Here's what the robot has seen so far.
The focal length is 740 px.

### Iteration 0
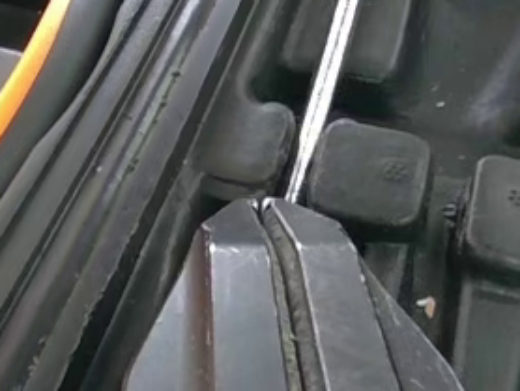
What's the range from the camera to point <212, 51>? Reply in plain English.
That's 0.117 meters.
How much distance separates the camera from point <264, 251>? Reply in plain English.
I'd estimate 0.078 meters.
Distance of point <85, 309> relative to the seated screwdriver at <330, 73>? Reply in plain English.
It comes to 0.065 meters.
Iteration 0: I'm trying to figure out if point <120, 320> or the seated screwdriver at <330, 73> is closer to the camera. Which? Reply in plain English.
point <120, 320>
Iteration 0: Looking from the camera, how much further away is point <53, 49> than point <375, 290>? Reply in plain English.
Just about 0.049 meters.

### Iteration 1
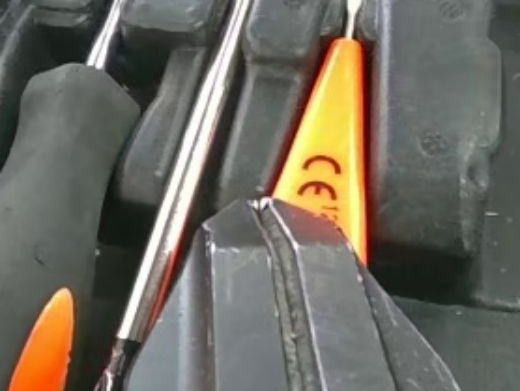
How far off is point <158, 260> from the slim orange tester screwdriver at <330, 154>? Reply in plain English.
My estimate is 0.030 meters.
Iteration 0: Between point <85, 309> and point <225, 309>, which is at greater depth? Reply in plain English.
Point <85, 309> is farther.
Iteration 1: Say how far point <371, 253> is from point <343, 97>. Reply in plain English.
Around 0.025 meters, point to point.
